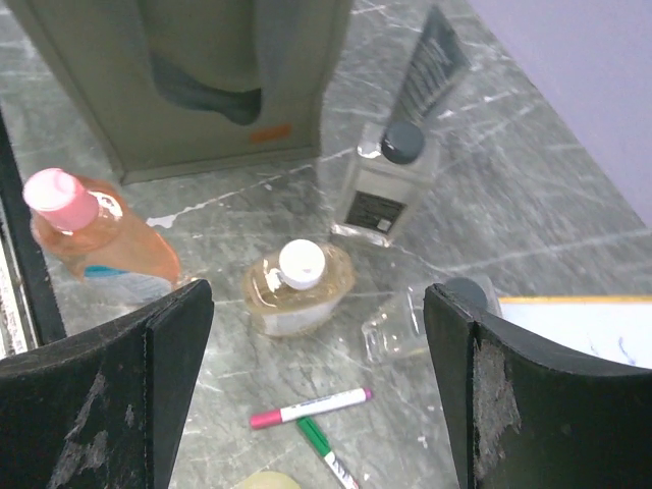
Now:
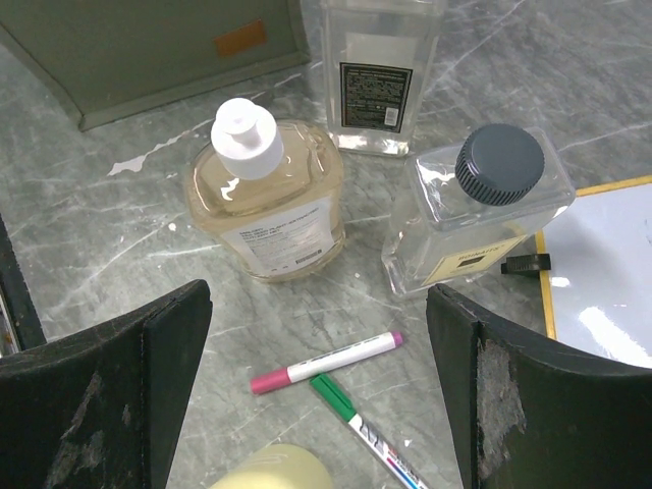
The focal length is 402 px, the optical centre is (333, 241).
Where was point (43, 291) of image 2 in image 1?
[76, 323]
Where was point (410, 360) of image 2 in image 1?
[374, 411]
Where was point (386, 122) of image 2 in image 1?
[379, 227]
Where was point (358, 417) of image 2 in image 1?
[332, 453]
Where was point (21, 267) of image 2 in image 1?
[57, 299]
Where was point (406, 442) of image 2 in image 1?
[366, 476]
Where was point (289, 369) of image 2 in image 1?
[282, 410]
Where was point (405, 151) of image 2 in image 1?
[388, 244]
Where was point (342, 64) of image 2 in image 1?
[358, 192]
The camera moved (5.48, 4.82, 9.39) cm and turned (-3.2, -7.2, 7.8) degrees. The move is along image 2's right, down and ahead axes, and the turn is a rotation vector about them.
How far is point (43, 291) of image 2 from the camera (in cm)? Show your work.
Match in image 1: (76, 323)
Lens distortion: small
Corrected for the turn = (76, 323) rotated by (3.2, 7.2, -7.8) degrees = (155, 323)
Shift in x = 155 - 43 = 112 px
Pixels from centre = 155 - 333 = -178 px
Depth = (focal length * move right - pixels from centre * move ahead) / shift = (402 * 5.48 - (-178) * 9.39) / 112 = (2202.96 - (-1671.42)) / 112 = 3874.38 / 112 = 34.6 cm
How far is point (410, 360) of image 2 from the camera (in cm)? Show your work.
Match in image 1: (374, 411)
Lens distortion: small
Corrected for the turn = (374, 411) rotated by (3.2, 7.2, -7.8) degrees = (446, 378)
Shift in x = 446 - 410 = 36 px
Pixels from centre = 446 - 333 = 113 px
Depth = (focal length * move right - pixels from centre * move ahead) / shift = (402 * 5.48 - 113 * 9.39) / 36 = (2202.96 - 1061.07) / 36 = 1141.89 / 36 = 31.7 cm
